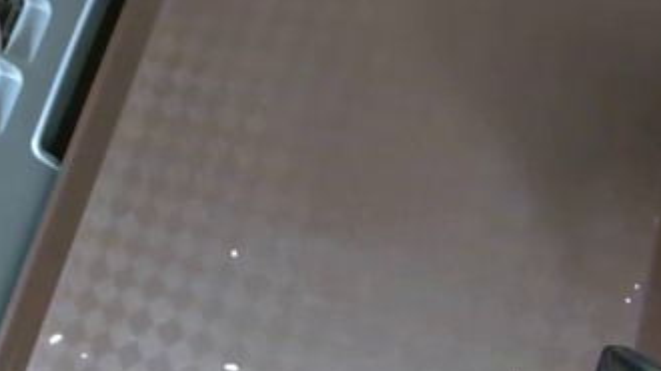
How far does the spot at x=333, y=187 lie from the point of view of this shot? About 31.9 centimeters
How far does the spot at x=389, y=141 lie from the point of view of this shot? About 31.9 centimeters
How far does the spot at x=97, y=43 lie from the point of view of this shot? About 35.6 centimeters
